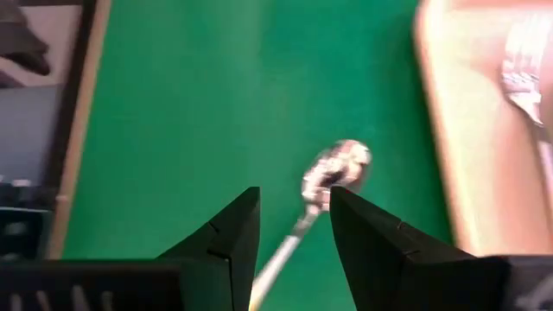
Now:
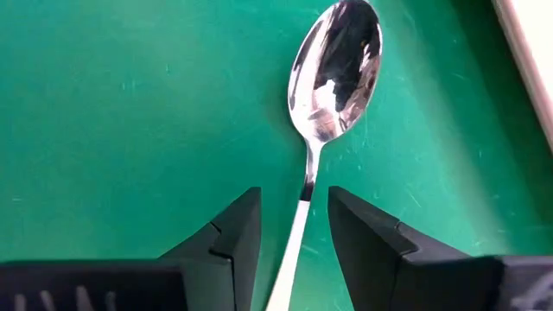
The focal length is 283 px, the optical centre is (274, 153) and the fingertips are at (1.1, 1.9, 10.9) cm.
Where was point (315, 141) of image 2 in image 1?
[312, 206]
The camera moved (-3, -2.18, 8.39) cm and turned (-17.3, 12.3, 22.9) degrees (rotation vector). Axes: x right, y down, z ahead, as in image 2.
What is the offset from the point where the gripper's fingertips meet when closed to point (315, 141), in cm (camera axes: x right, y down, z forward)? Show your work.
Match in image 1: (312, 206)
Lens distortion: small
With the camera's turn undone = (312, 206) rotated by (17.3, -12.3, -22.9) degrees = (253, 115)
Shift in x = 253 - 315 = -62 px
Pixels from centre = 253 - 274 = -21 px
Depth = (focal length × move right - pixels from centre × move ahead) / shift = (283 × (-3) - (-21) × 8.39) / (-62) = (-849 - (-176.19)) / (-62) = -672.81 / (-62) = 10.9 cm
Right of the camera = (x - centre x) × depth / focal length = (315 - 274) × 10.9 / 283 = 1.6 cm
Down from the camera = (y - centre y) × depth / focal length = (141 - 153) × 10.9 / 283 = -0.5 cm
From the fingertips = (right, down, depth) - fingertips = (1.6, -0.5, 10.9) - (1.1, 1.9, 10.9) = (0.5, -2.4, 0.0) cm
Would closing now pinch that exact spot? no
